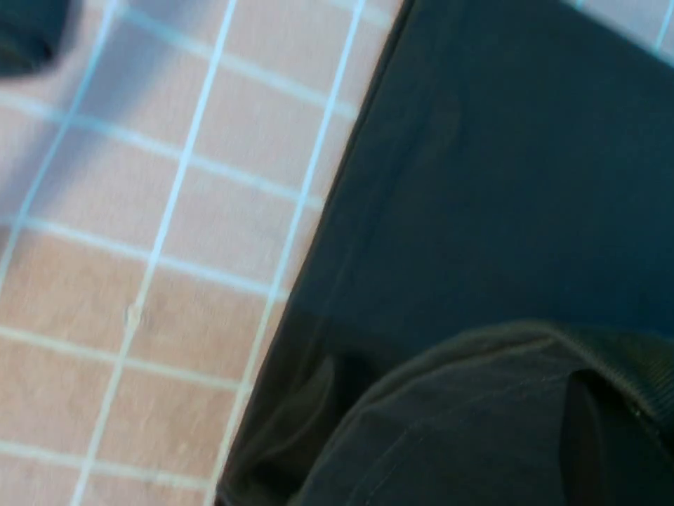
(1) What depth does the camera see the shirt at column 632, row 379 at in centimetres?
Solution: approximately 9.7 cm
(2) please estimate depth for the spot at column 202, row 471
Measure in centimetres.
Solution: approximately 25.9 cm
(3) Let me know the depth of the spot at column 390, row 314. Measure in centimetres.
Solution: approximately 28.0 cm
